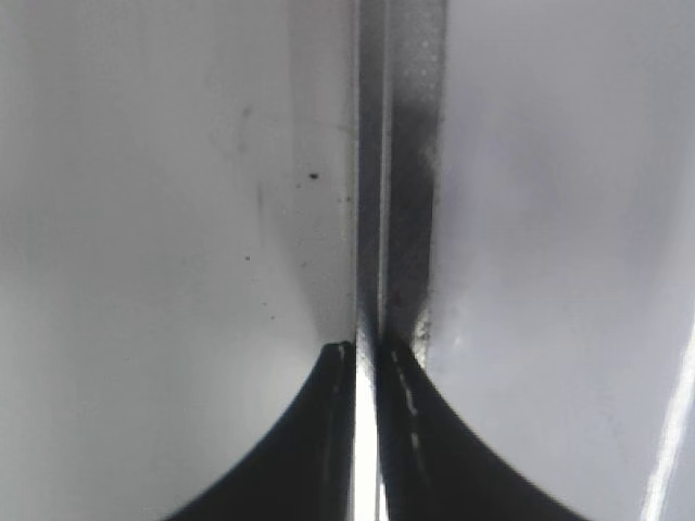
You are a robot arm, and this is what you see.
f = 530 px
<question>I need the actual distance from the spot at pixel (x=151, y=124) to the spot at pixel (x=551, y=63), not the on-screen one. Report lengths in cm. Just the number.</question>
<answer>7.8</answer>
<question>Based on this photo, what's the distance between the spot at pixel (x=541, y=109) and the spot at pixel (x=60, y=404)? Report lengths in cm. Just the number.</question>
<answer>12.5</answer>
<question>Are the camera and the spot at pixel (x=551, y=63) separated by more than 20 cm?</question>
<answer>no</answer>
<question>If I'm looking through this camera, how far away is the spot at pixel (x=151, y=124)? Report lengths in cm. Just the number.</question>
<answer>10.6</answer>
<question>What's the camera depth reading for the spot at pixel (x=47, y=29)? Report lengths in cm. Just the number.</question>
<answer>9.8</answer>
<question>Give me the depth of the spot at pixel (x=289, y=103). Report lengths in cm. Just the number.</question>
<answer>10.4</answer>
